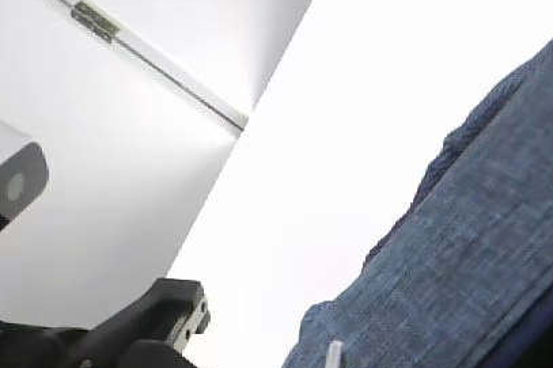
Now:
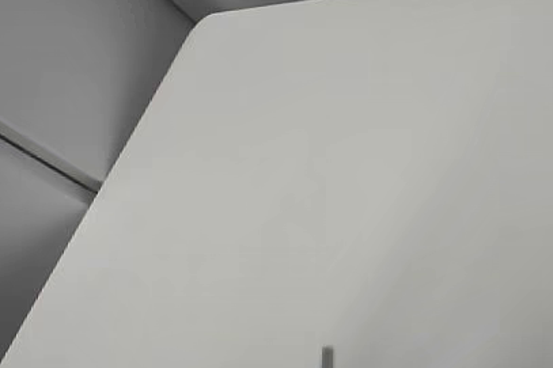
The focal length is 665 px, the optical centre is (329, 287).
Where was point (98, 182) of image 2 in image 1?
[246, 118]
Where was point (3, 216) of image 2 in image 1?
[164, 149]
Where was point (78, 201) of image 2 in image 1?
[227, 136]
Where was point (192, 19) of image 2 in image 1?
out of view
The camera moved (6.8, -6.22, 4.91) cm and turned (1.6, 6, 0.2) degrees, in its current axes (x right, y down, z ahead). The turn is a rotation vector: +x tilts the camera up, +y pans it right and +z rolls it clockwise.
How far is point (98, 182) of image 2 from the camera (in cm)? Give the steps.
Match in image 1: (246, 118)
Lens distortion: small
Without the rotation = (246, 118) rotated by (-1.6, -6, -0.2) degrees = (174, 135)
Disparity in x = 174 - 98 = 76 px
Pixels from centre = 174 - 329 = -155 px
Depth = (focal length * move right - pixels from centre * move ahead) / disparity = (665 * 6.8 - (-155) * 4.91) / 76 = (4522 - (-761.05)) / 76 = 5283.05 / 76 = 69.5 cm
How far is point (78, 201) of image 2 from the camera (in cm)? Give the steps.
Match in image 1: (227, 136)
Lens distortion: small
Without the rotation = (227, 136) rotated by (-1.6, -6, -0.2) degrees = (155, 153)
Disparity in x = 155 - 78 = 77 px
Pixels from centre = 155 - 329 = -174 px
Depth = (focal length * move right - pixels from centre * move ahead) / disparity = (665 * 6.8 - (-174) * 4.91) / 77 = (4522 - (-854.34)) / 77 = 5376.34 / 77 = 69.8 cm
